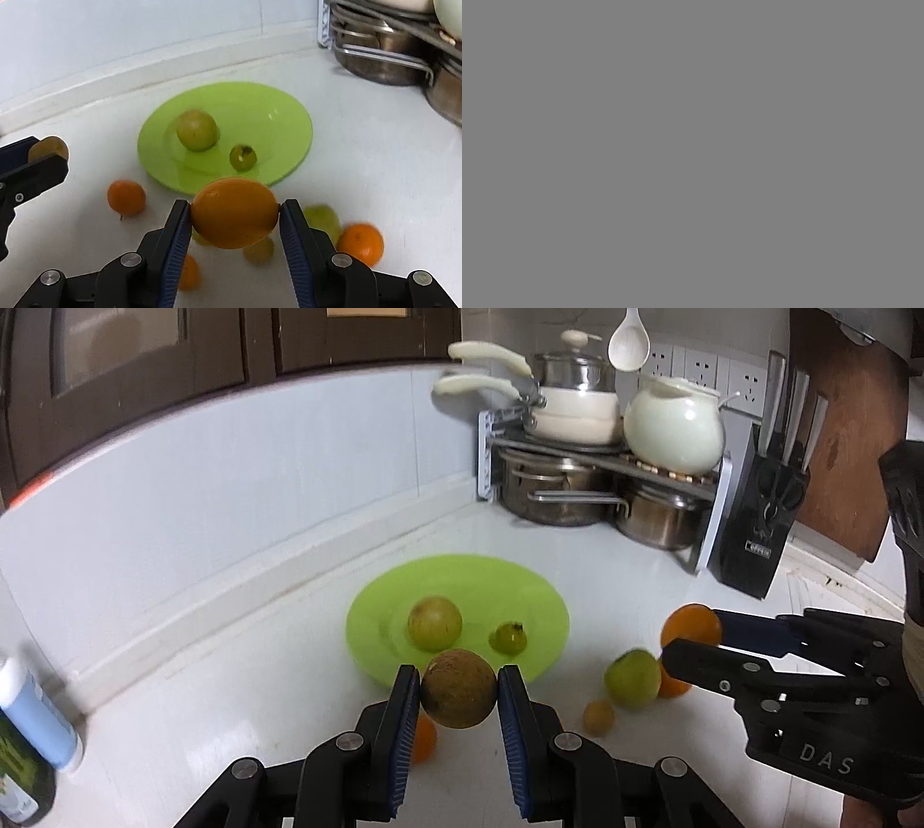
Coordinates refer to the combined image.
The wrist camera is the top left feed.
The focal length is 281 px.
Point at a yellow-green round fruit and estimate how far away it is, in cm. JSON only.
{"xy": [196, 130], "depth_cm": 31.8}
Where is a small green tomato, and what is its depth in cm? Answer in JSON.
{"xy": [243, 157], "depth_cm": 29.5}
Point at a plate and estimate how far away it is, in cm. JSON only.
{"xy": [287, 119], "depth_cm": 36.3}
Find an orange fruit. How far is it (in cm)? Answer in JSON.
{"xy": [234, 212], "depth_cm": 11.1}
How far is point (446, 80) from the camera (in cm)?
32.7
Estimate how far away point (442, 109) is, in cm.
35.2
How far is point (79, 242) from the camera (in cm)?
25.0
